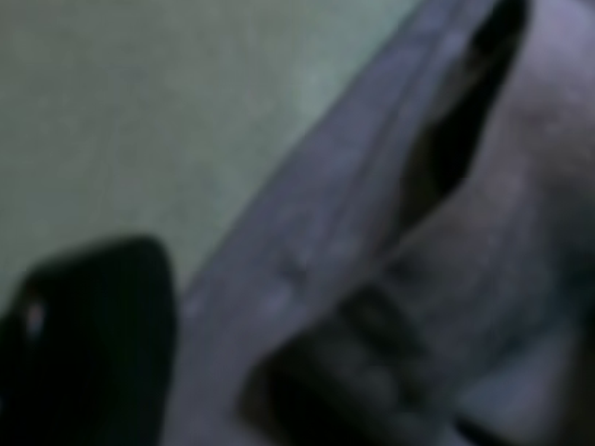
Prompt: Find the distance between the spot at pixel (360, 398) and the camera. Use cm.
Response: approx. 9.7 centimetres

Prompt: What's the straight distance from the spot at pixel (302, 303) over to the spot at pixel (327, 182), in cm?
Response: approx. 2.0 centimetres

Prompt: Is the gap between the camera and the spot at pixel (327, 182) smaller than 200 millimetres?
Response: yes

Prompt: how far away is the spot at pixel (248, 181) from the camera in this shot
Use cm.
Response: approx. 12.6 centimetres

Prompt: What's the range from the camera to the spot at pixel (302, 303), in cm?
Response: approx. 11.7 centimetres

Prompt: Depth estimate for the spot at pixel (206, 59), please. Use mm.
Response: approx. 134 millimetres

